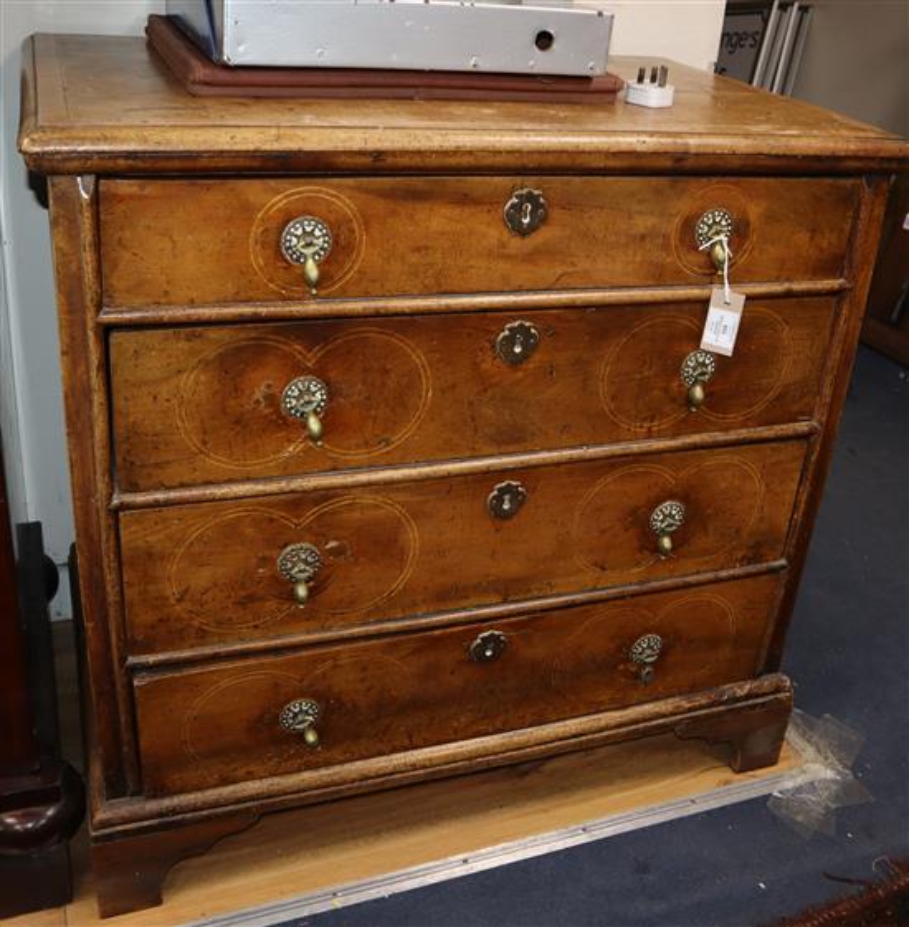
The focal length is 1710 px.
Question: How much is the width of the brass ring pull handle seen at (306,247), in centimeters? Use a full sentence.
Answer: The brass ring pull handle seen at (306,247) measures 5.0 cm across.

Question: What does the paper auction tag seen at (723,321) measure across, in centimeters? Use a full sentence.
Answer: The true width of the paper auction tag seen at (723,321) is 3.4 cm.

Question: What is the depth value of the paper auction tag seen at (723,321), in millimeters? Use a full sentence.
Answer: From the lens, the paper auction tag seen at (723,321) is about 1923 mm away.

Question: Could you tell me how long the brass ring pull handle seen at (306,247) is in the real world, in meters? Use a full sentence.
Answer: Tip to tip, the brass ring pull handle seen at (306,247) measures about 0.079 m.

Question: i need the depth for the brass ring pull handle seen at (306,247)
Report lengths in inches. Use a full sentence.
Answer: Along the camera's viewing axis, the brass ring pull handle seen at (306,247) is 67.6 in out.

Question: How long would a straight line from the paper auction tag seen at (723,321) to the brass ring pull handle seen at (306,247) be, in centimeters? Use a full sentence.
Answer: From the paper auction tag seen at (723,321) to the brass ring pull handle seen at (306,247) it is 50.0 cm.

